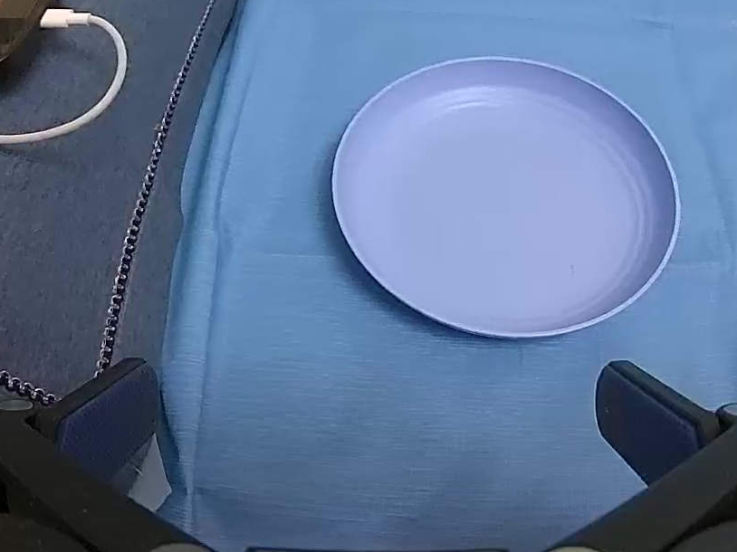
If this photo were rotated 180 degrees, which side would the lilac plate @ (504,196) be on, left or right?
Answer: left
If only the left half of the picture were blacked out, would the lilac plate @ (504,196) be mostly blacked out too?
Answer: no
